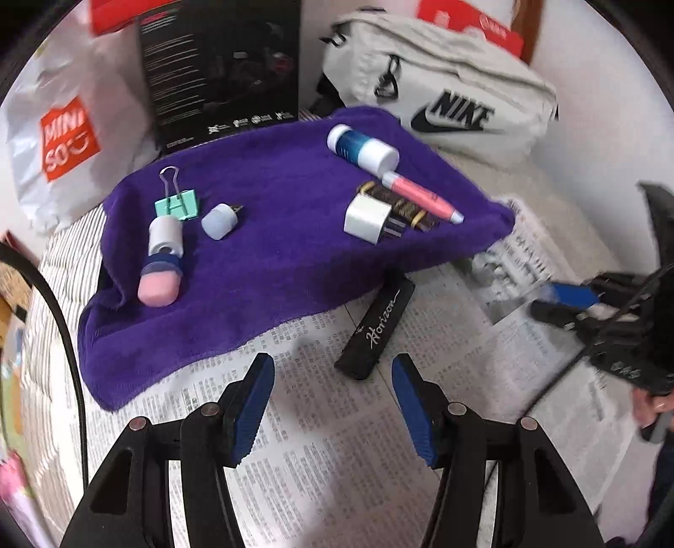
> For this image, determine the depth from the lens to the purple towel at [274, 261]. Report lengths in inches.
7.3 inches
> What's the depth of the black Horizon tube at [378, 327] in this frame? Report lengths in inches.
6.2 inches
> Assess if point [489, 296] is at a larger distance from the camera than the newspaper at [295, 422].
yes
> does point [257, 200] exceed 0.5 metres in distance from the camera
no
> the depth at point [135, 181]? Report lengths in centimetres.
19.9 centimetres
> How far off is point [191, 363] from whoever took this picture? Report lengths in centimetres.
14.6 centimetres
